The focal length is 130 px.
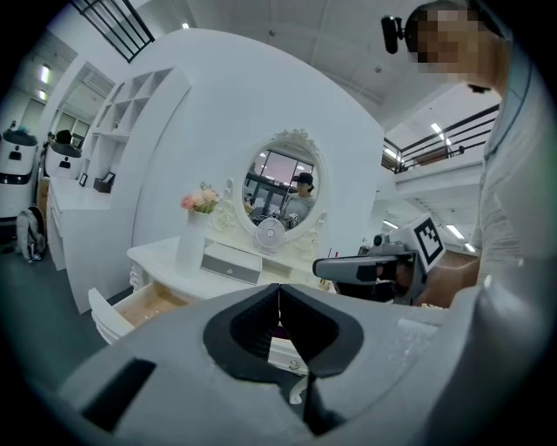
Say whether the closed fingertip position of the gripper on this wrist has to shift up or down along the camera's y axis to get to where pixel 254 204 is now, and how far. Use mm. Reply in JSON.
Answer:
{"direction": "up", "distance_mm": 145}

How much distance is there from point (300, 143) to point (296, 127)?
0.408 ft

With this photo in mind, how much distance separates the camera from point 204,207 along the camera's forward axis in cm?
38.4

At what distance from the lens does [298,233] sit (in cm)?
75.0

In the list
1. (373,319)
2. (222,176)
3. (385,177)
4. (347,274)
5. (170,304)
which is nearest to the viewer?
(373,319)

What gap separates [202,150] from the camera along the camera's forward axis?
73.8 centimetres

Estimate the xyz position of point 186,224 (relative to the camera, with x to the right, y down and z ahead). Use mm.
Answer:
(-296, 16, 375)

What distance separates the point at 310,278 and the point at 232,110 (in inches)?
46.21

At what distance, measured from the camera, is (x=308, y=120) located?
742mm

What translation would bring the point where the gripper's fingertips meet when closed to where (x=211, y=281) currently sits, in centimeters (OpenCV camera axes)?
(-25.3, 17.5, 31.3)

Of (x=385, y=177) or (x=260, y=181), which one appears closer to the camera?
(x=260, y=181)

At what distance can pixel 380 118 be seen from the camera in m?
2.953

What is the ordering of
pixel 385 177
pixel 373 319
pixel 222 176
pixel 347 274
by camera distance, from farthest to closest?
1. pixel 385 177
2. pixel 222 176
3. pixel 347 274
4. pixel 373 319

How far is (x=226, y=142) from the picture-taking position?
0.733 metres

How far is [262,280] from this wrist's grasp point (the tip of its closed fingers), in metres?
0.514

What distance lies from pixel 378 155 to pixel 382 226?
421.8 centimetres

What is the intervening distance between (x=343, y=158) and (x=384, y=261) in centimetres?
84.4

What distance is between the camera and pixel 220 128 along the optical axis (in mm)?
733

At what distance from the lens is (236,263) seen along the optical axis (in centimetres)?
49.2

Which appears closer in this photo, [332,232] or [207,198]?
[207,198]

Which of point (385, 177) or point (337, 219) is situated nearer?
point (337, 219)

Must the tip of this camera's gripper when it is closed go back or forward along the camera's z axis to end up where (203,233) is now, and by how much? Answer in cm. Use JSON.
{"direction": "forward", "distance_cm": 31.2}

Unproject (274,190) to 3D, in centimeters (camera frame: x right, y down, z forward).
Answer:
(-2.2, -17.8, 79.0)

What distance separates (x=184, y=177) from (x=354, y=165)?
115.0cm

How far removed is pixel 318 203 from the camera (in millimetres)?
766

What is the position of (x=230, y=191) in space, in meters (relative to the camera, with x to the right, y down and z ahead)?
(-0.277, -0.163, 0.725)

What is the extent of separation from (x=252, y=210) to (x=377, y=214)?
178.31 inches
